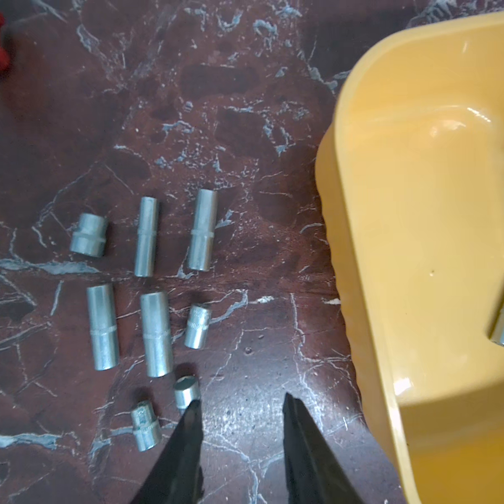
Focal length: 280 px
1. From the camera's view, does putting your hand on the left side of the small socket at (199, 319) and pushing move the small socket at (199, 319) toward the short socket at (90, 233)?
no
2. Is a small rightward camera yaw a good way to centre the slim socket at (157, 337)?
no
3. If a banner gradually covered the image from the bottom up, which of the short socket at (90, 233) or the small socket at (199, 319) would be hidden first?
the small socket
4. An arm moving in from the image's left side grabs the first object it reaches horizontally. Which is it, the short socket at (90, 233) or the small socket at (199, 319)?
the short socket
